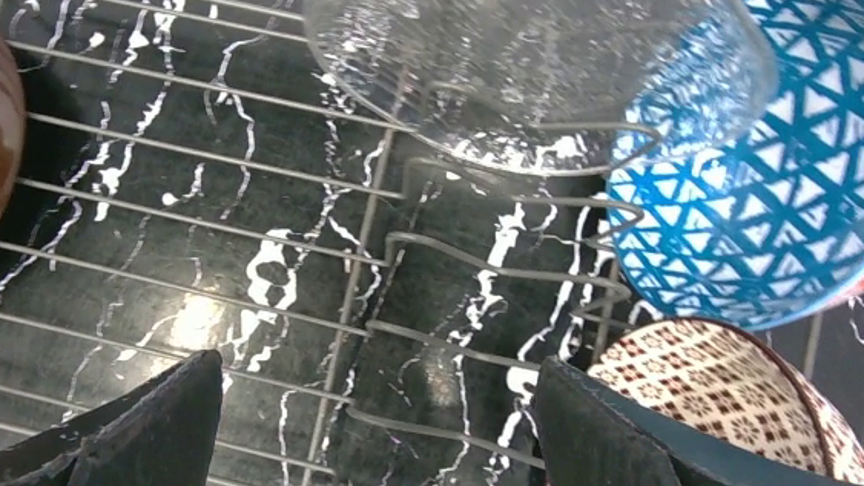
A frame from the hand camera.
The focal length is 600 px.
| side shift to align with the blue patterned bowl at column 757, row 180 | 15cm to the right |
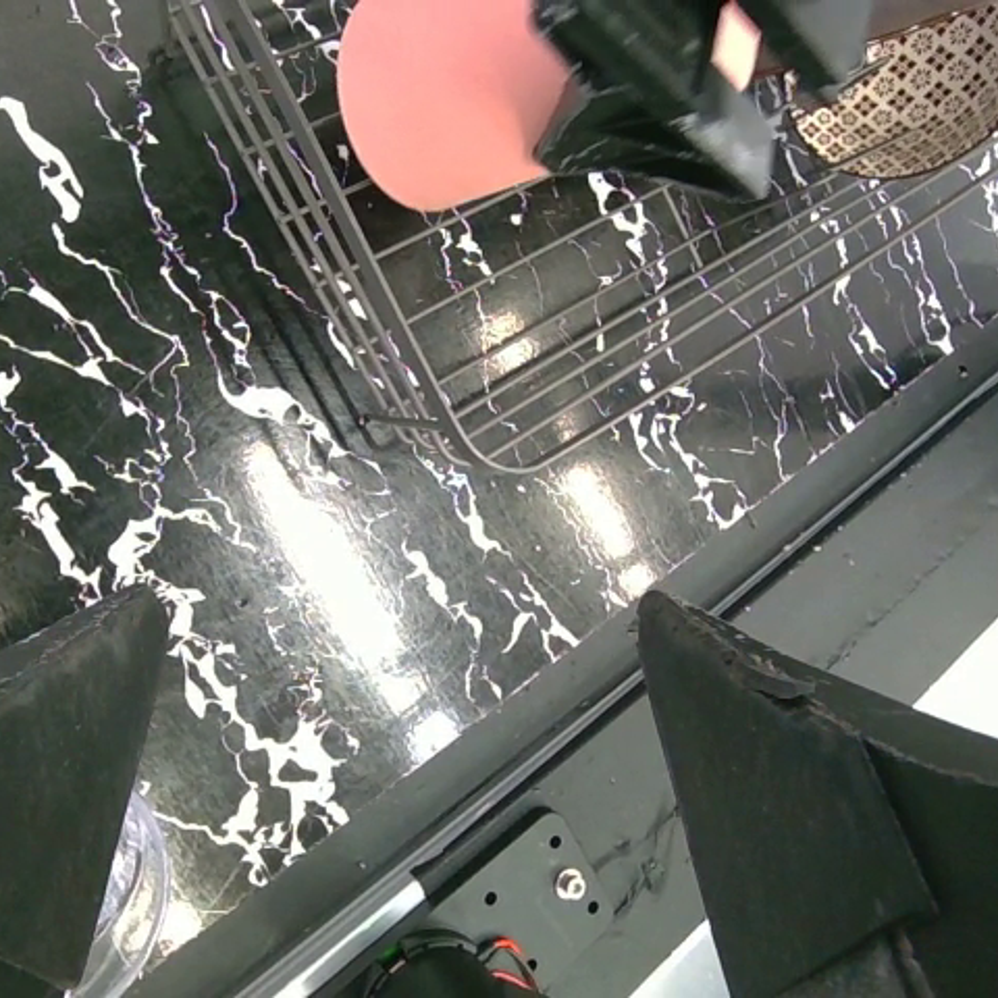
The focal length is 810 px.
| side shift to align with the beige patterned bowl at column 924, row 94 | 27cm to the right |
